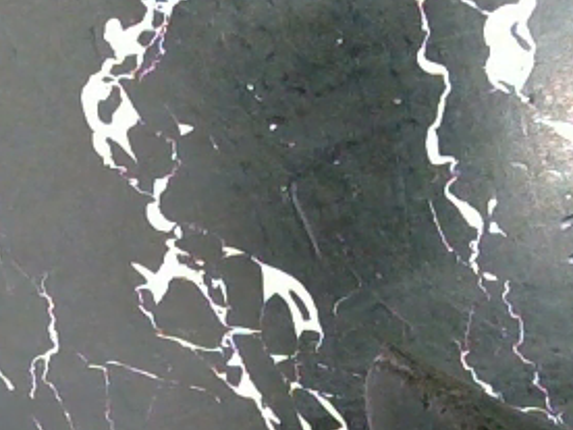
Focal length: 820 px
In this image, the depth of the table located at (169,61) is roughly 225 mm.
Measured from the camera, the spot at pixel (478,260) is 231 mm away.
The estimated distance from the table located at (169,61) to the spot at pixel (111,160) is 35 mm.
